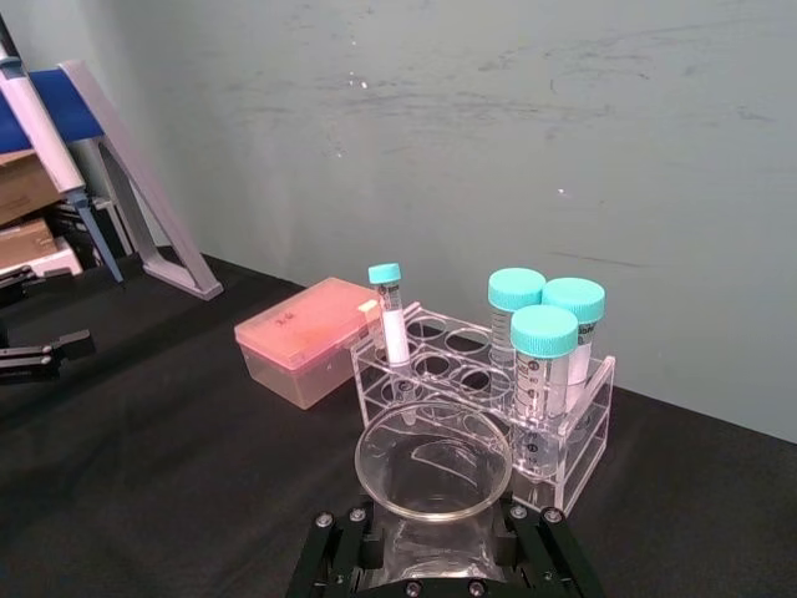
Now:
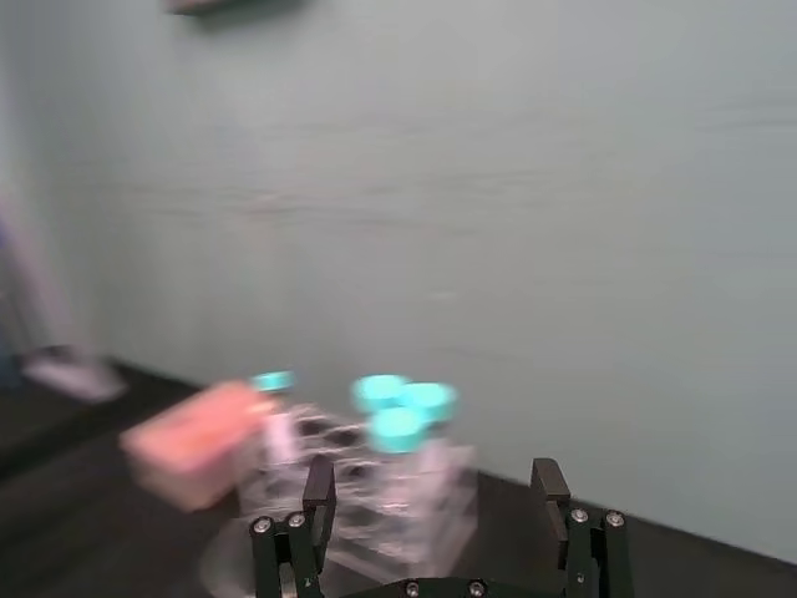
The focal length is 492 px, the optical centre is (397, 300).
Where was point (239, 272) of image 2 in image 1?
[339, 168]
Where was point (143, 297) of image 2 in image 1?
[245, 197]
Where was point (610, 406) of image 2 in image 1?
[765, 322]
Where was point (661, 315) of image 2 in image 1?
out of view
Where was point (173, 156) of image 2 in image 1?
[268, 42]
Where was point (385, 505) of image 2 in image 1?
[521, 416]
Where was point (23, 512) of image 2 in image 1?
[153, 394]
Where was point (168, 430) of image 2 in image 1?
[280, 324]
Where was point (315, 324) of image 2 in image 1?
[418, 224]
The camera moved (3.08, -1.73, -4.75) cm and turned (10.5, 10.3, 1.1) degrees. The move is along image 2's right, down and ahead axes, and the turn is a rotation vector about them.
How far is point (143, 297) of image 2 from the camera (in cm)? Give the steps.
Same point in image 1: (245, 197)
Lens distortion: small
With the camera's turn undone = (245, 197) rotated by (-10.5, -10.3, -1.1) degrees = (144, 289)
Parallax in y = 289 - 297 = -8 px, too small to triangulate
Depth by eye ≈ 111.7 cm
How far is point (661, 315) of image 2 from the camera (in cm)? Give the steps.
Same point in image 1: out of view, so can't triangulate
Depth by eye ≈ 58.9 cm
